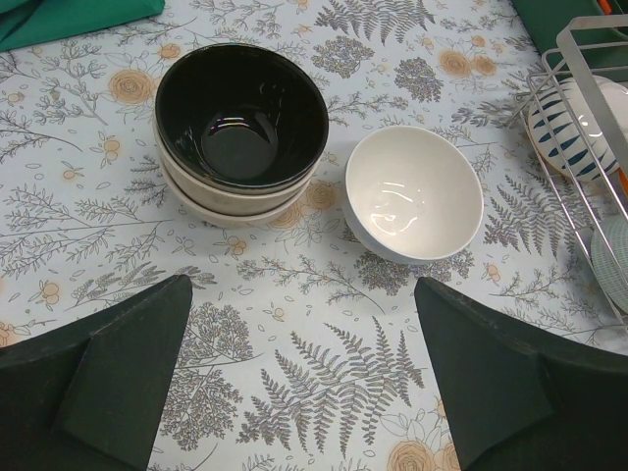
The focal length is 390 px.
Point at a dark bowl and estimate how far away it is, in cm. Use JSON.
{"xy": [242, 122], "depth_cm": 29.3}
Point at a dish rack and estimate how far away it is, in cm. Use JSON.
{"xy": [572, 66], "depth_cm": 32.9}
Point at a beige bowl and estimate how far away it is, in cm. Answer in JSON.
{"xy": [221, 201], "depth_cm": 24.8}
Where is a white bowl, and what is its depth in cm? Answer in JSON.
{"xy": [413, 201], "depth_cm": 34.5}
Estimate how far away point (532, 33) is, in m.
0.486
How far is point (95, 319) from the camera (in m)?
0.098
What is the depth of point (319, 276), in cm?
33.3
